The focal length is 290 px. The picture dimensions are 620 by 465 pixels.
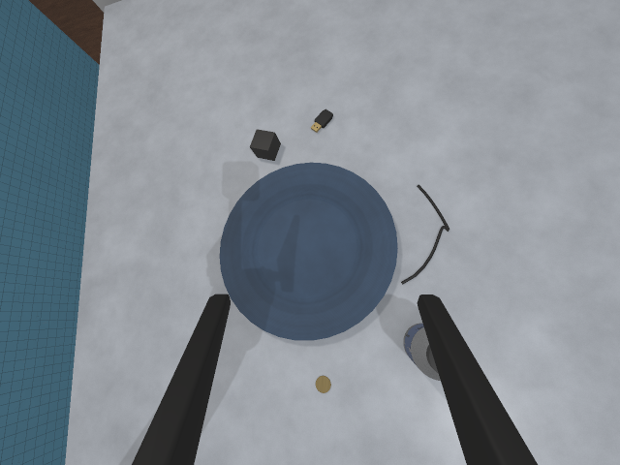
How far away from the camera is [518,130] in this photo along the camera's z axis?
38.7 cm

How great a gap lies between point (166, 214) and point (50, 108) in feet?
1.423

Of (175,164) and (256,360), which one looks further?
(175,164)

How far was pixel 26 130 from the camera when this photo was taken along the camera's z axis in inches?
22.20

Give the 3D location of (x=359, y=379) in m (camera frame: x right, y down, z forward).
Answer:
(0.059, 0.175, 0.346)

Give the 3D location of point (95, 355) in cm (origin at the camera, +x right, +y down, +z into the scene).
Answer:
(-31.1, 17.7, 42.1)

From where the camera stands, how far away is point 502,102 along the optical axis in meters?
0.401

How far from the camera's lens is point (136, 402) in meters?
0.392

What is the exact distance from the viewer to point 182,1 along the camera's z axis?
586 mm

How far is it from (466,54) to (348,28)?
0.193 m

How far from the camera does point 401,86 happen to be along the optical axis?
438 mm

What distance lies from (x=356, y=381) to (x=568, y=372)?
22.5 centimetres

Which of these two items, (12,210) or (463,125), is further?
(12,210)

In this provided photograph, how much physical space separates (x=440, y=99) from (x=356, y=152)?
0.143 metres

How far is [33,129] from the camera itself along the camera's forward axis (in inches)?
22.71

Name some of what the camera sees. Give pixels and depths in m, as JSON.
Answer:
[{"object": "plate", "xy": [308, 251], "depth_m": 0.396}, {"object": "coin", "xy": [323, 384], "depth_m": 0.351}, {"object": "block", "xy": [265, 144], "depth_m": 0.422}, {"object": "USB stick", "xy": [322, 120], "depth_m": 0.441}]

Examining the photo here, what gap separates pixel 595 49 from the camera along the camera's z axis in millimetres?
395
